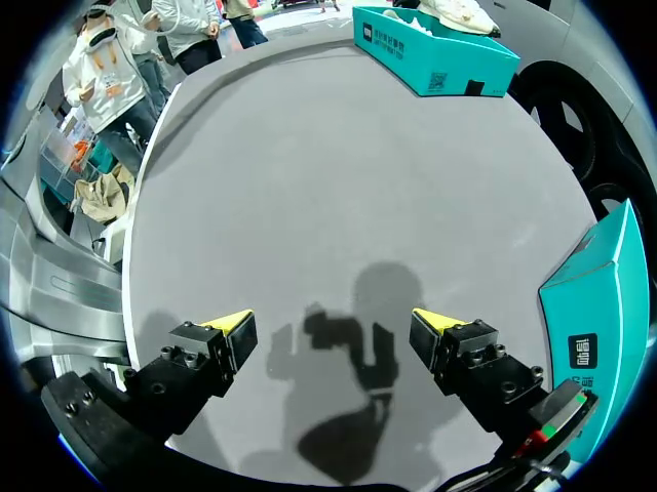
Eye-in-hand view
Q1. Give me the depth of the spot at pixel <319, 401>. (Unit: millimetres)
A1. Its depth is about 182 mm.

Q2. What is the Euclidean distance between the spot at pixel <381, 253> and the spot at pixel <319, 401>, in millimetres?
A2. 179 mm

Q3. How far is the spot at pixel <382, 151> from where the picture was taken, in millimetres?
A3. 292 mm, roughly.

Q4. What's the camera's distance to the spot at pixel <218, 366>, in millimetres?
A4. It's 62 mm away.

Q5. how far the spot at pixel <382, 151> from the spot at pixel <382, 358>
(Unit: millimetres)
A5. Just about 267 mm.

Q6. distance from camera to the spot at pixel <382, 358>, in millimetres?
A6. 196 mm, roughly.

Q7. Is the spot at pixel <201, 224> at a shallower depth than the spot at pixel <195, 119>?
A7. yes

